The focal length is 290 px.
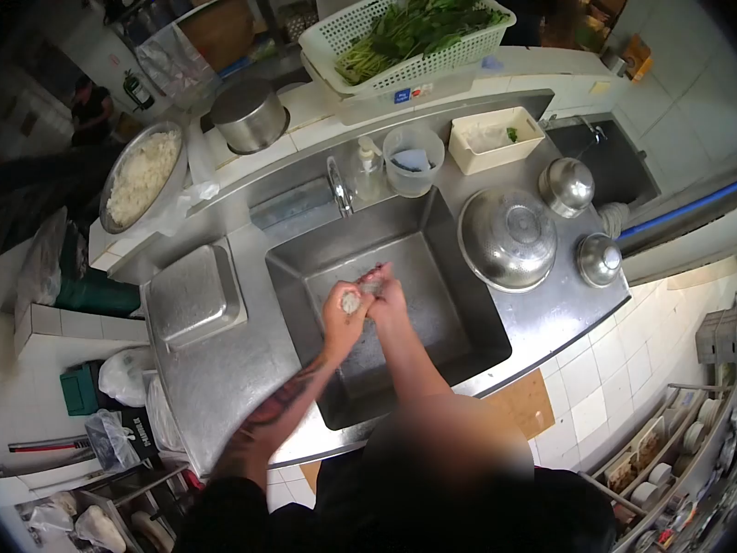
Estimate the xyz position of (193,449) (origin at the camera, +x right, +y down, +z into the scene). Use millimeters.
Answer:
(-508, 497, 593)

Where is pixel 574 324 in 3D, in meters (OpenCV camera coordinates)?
(0.556, 0.126, 0.610)

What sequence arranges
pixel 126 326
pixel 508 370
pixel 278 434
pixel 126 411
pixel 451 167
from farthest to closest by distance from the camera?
pixel 126 326 → pixel 126 411 → pixel 451 167 → pixel 508 370 → pixel 278 434

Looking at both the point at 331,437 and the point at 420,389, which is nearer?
the point at 420,389

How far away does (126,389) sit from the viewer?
0.934 m

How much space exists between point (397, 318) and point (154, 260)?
2.400 ft

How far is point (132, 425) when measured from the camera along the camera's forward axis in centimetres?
91.1

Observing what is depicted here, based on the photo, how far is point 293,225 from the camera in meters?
0.724

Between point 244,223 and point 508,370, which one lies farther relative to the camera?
point 244,223

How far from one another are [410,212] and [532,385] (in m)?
1.126

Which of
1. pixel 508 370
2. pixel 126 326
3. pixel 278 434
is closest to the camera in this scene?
pixel 278 434

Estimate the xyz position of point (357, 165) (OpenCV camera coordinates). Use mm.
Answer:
(-25, -249, 602)

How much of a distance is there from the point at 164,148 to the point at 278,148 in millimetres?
271

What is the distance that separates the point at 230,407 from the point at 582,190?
1.102 m

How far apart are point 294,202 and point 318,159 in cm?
13.4

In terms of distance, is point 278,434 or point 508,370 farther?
point 508,370

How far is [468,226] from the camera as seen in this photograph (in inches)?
25.70

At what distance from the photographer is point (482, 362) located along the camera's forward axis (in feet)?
2.931

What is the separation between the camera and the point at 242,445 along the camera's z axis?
1.120 feet

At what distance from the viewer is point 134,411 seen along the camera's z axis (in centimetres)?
97.2

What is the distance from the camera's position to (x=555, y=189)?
2.051 feet

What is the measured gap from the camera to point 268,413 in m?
0.412

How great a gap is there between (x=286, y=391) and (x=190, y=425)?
478mm
